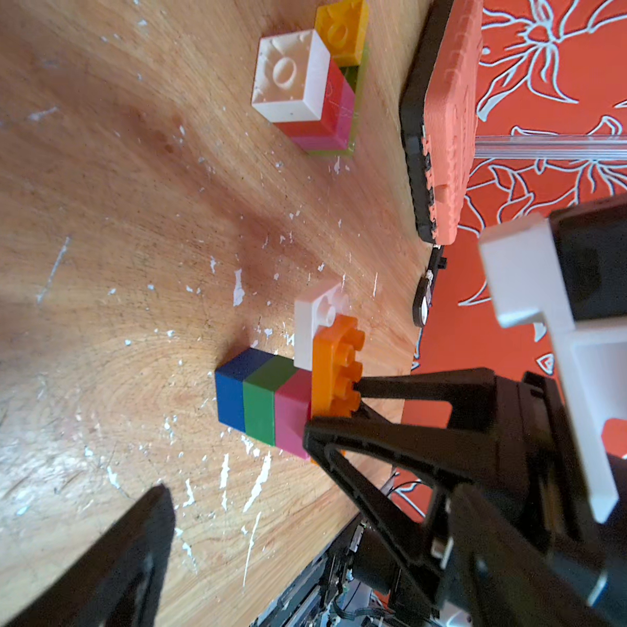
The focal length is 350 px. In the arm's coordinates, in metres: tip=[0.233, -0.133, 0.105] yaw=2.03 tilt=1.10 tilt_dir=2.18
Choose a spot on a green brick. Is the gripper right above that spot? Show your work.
Green brick: pixel (264, 382)
Where the gripper would land: (101, 407)
Gap right in the picture ≈ 0.068 m
Gap up in the picture ≈ -0.019 m (as if seen from straight overhead; perspective puts the point's pixel above the landing spot)
Picture right, in the arm's axes = (cos(yaw), sin(yaw)) = (cos(2.03), sin(2.03)) = (-0.443, 0.896)
Picture up, in the arm's axes = (-sin(yaw), cos(yaw)) = (-0.896, -0.443)
Move = gap right × picture right + gap up × picture up = 0.068 × (-0.443, 0.896) + (-0.019) × (-0.896, -0.443) = (-0.013, 0.069) m
New position = tip + move = (0.233, -0.133) + (-0.013, 0.069) = (0.220, -0.064) m
Distance to move = √((-0.013)² + 0.069²) = 0.070 m
Lined up (within 0.02 m)? 0.070 ≥ 0.02, so no
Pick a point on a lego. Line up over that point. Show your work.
Lego: pixel (337, 371)
Where the gripper would land: (101, 407)
Gap right in the picture ≈ 0.070 m
Gap up in the picture ≈ -0.003 m
Picture right, in the arm's axes = (cos(yaw), sin(yaw)) = (cos(2.03), sin(2.03)) = (-0.443, 0.896)
Picture up, in the arm's axes = (-sin(yaw), cos(yaw)) = (-0.896, -0.443)
Move = gap right × picture right + gap up × picture up = 0.070 × (-0.443, 0.896) + (-0.003) × (-0.896, -0.443) = (-0.028, 0.064) m
New position = tip + move = (0.233, -0.133) + (-0.028, 0.064) = (0.205, -0.069) m
Distance to move = √((-0.028)² + 0.064²) = 0.070 m
Lined up before moving (within 0.02 m)? 0.070 ≥ 0.02, so no
